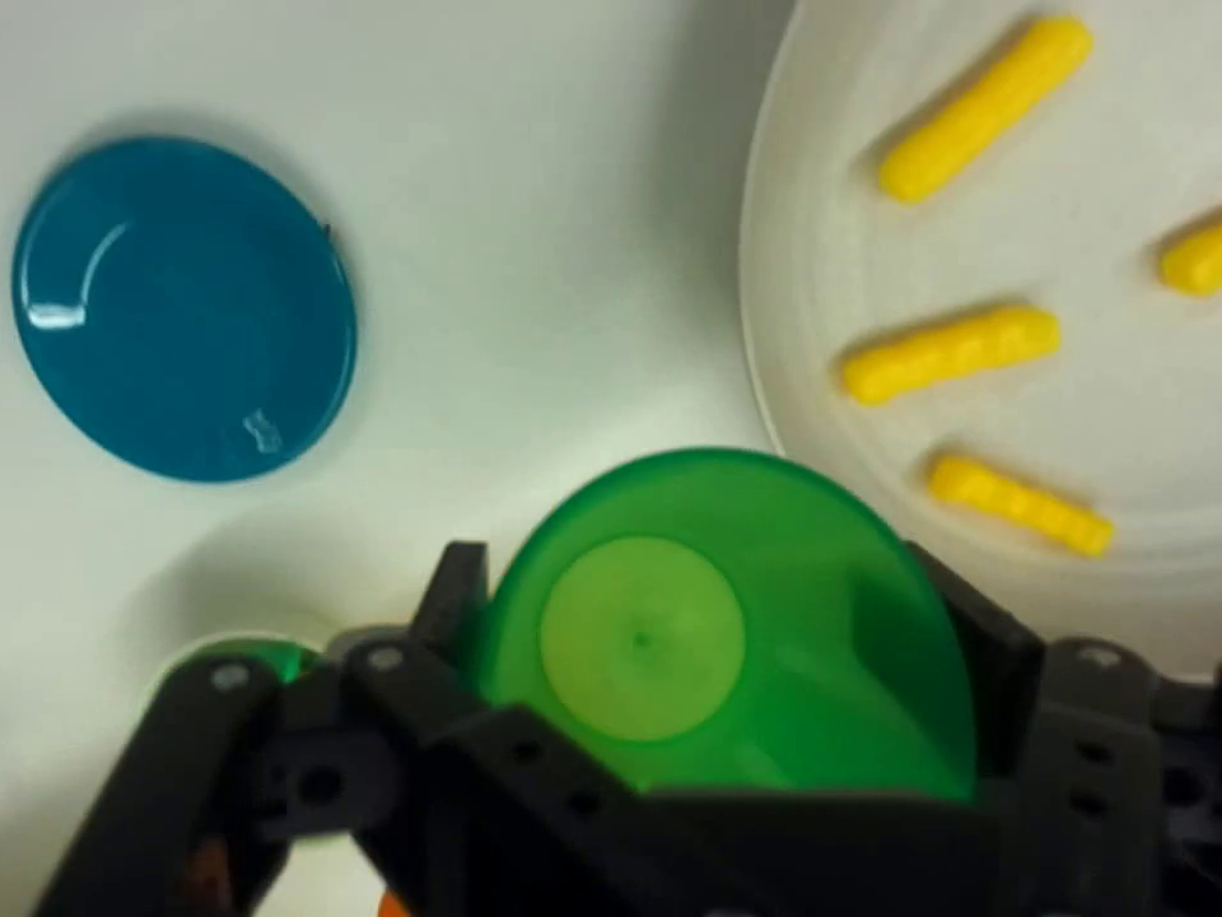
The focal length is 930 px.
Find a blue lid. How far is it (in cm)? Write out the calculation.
Position in the image: (183, 306)
Edge pixels: (28, 209), (340, 409)
Apparent size = √((340 - 28)² + (409 - 209)²) = 371 px
True size ≈ 9.9 cm
Distance from the camera = focal length × true size / apparent size = 930 × 9.9 / 371 = 24.8 cm
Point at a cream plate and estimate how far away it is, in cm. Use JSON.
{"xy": [1176, 395], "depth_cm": 25.4}
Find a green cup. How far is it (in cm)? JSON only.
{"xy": [642, 638], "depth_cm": 15.7}
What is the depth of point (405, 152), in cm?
24.8
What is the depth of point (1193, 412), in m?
0.26
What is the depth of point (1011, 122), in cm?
22.4
